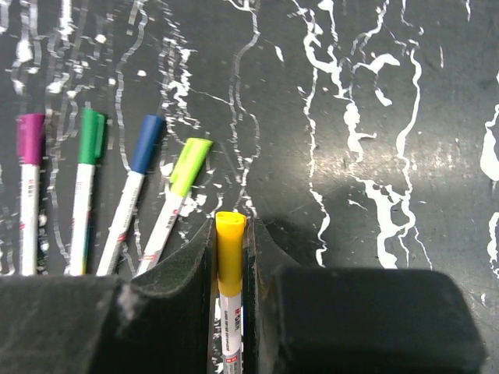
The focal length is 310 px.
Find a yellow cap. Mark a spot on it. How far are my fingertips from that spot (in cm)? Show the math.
Where the fingertips would meet: pixel (233, 224), depth ~ 14.9 cm
Yellow cap: pixel (229, 222), depth ~ 12.3 cm
Forward = object depth - fingertip depth = 12.3 - 14.9 = -2.6 cm
Right of the fingertips ~ 0.0 cm
Down from the fingertips ~ -0.4 cm
Distance = sqrt(forward**2 + right**2 + down**2) = sqrt((-2.6)**2 + 0.0**2 + (-0.4)**2) = 2.6 cm
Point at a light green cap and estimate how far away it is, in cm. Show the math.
Pixel: (192, 155)
Edges: (174, 192), (201, 138)
Apparent span = sqrt((201 - 174)**2 + (192 - 138)**2) = 60 px
Actual span ~ 4.0 cm
Depth = focal length * actual span / apparent span = 310 * 4.0 / 60 = 20.7 cm
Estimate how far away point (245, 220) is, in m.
0.128
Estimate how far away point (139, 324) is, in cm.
3.8
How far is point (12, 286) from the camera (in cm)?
3.3
